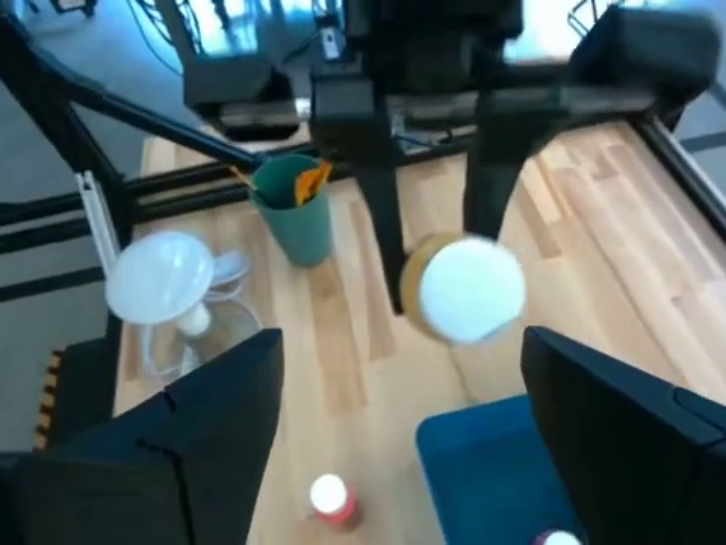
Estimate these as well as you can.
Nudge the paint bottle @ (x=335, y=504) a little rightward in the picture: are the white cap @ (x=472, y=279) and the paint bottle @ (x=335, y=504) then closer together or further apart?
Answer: Closer together.
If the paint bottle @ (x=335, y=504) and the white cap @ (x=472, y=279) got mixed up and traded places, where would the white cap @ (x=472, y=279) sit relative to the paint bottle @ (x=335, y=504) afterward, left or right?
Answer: Left.
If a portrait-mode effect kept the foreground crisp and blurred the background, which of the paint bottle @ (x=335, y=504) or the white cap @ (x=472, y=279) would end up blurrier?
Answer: The paint bottle.
